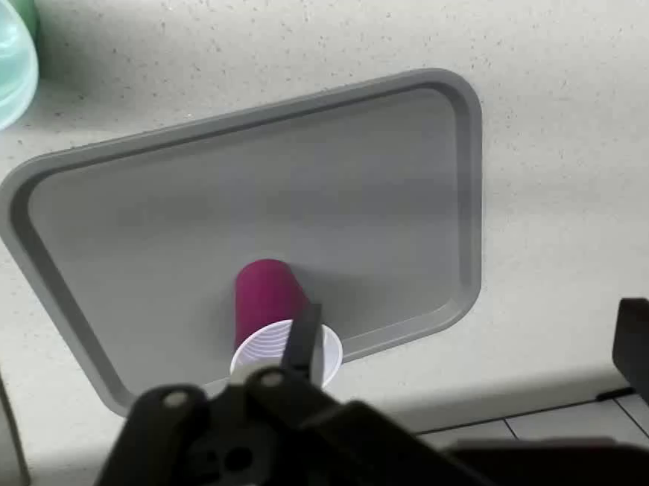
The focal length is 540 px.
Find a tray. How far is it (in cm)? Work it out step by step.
Position in the image: (362, 186)
Edges: (37, 296), (481, 194)
Apparent span = sqrt((481 - 37)^2 + (296 - 194)^2) = 456 px
Actual span: about 41.5 cm
Depth = focal length * actual span / apparent span = 540 * 41.5 / 456 = 49.1 cm
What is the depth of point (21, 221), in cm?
42.9
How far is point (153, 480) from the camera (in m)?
0.084
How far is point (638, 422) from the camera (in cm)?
82.1
